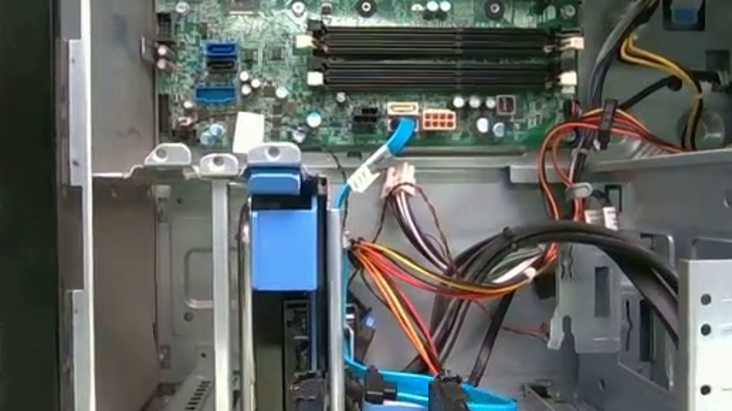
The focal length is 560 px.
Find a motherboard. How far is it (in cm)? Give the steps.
Location: (329, 7)
Edges: (156, 0), (578, 0)
Size in pixels = 578 - 156 = 422 px
Physical size: about 25.0 cm
Distance = focal length * physical size / size in pixels = 560 * 25.0 / 422 = 33.2 cm
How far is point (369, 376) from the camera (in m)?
0.231
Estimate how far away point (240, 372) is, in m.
0.192
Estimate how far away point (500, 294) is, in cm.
28.1
